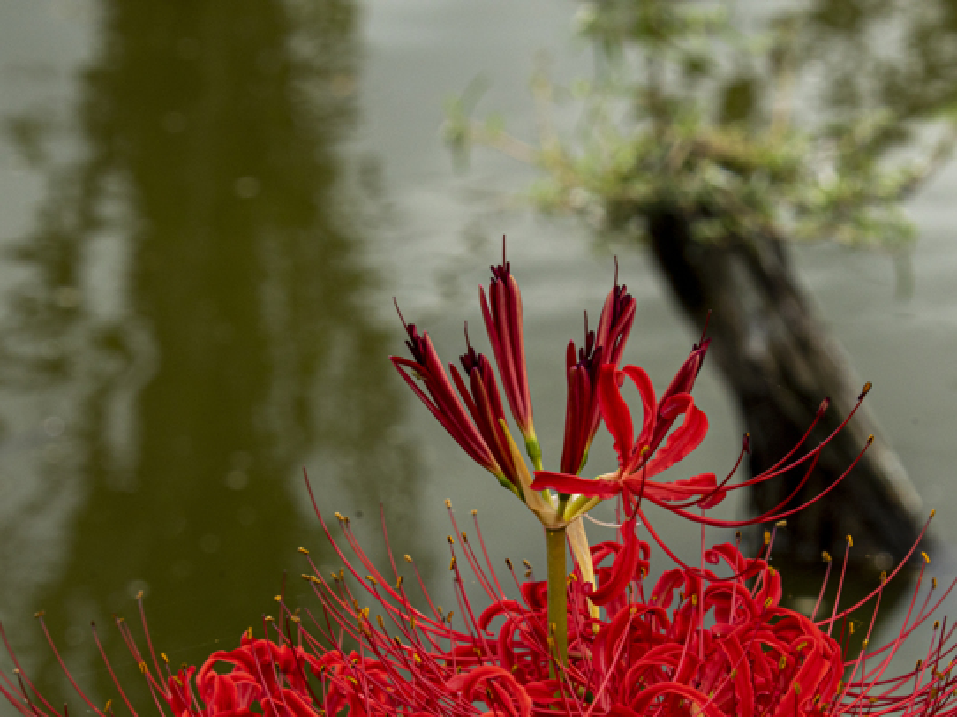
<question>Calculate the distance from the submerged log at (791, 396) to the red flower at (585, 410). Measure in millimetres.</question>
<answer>about 1171mm</answer>
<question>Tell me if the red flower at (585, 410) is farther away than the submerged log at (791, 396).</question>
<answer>nope</answer>
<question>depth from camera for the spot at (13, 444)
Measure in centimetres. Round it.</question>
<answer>about 215cm</answer>
